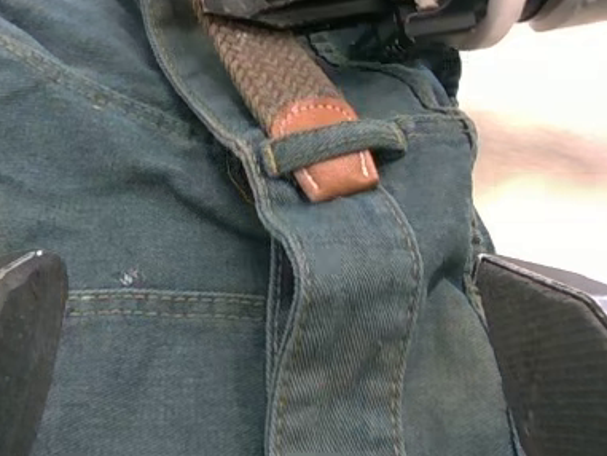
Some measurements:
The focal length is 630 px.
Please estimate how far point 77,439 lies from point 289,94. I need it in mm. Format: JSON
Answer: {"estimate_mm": 134}
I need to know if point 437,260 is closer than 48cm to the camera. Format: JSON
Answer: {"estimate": true}
